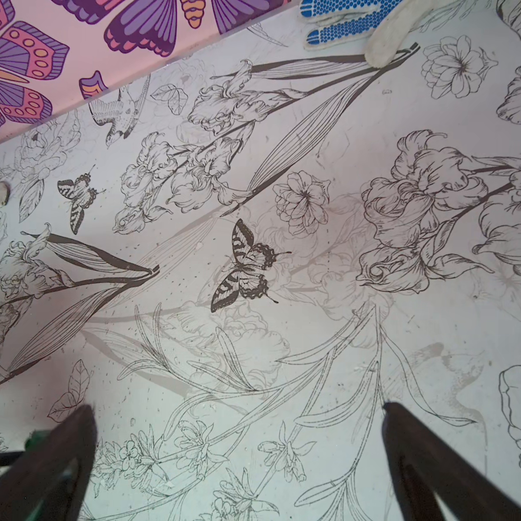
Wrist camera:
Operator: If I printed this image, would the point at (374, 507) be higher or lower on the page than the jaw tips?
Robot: Lower
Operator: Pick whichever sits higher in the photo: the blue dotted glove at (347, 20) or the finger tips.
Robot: The blue dotted glove at (347, 20)
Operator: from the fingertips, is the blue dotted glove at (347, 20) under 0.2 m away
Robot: No
